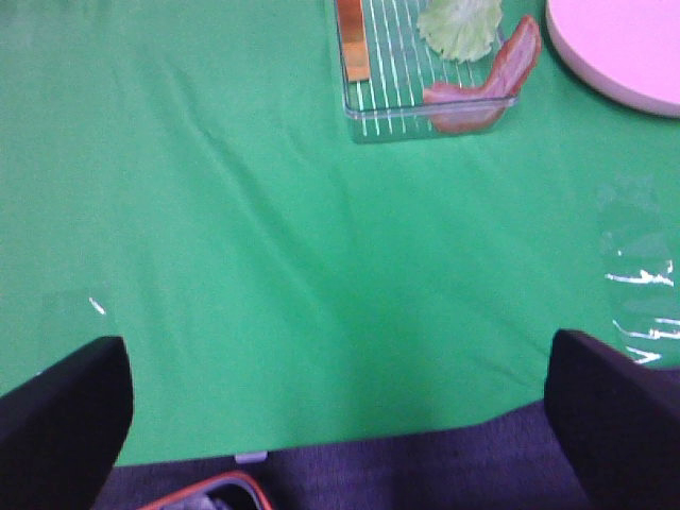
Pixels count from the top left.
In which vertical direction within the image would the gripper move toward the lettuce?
up
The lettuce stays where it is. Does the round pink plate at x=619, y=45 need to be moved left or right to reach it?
left
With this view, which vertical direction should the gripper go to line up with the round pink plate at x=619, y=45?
up
